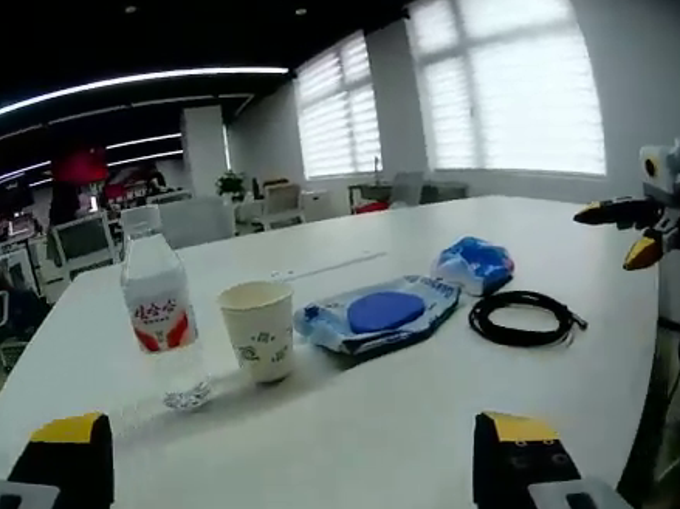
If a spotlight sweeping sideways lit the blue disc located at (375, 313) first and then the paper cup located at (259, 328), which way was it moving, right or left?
Left

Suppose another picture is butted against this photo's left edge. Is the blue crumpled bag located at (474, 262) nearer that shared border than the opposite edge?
No

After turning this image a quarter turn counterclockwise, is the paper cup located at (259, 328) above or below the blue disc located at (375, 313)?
Below

